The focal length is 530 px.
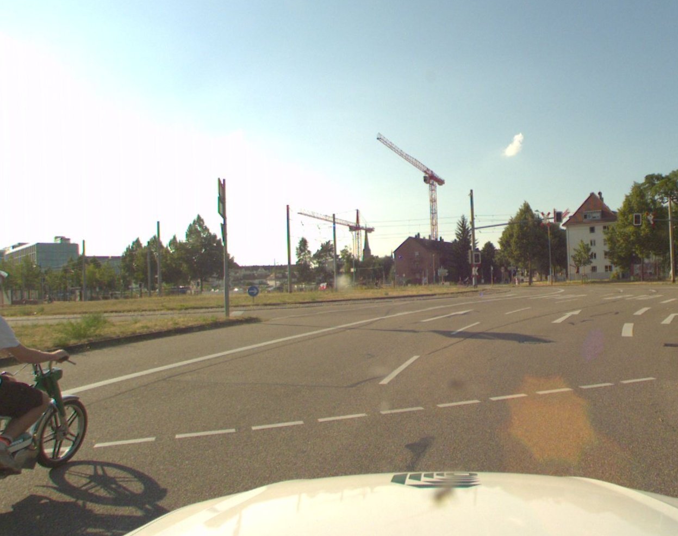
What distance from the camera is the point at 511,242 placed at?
72.2m

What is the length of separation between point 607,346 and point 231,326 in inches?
477

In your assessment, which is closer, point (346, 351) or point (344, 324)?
point (346, 351)

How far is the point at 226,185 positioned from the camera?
792 inches

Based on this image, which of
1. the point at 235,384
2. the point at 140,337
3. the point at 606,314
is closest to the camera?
the point at 235,384

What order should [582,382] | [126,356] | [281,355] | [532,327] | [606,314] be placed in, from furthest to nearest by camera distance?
[606,314] > [532,327] > [126,356] > [281,355] > [582,382]

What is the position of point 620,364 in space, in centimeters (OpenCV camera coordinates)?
(453, 154, 787)

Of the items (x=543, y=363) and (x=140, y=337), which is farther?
(x=140, y=337)

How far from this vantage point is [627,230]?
54.1 m

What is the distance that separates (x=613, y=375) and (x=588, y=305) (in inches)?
616

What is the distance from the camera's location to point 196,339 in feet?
47.5

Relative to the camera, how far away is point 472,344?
36.6 feet

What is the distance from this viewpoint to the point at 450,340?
12.1 m

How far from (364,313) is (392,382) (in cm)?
1416

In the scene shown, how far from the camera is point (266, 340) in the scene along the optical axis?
1375 centimetres

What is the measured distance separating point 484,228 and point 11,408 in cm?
4361

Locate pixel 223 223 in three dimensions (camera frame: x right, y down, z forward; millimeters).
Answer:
(-3996, -1537, 19907)

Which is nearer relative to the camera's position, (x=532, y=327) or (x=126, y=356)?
(x=126, y=356)

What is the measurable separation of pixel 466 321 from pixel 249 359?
8.24 m

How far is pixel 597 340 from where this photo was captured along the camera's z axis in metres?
10.7

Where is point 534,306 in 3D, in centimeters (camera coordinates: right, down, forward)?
(837, 164, 2143)

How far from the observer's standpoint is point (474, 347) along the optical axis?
1056cm

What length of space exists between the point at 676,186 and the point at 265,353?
2402 inches
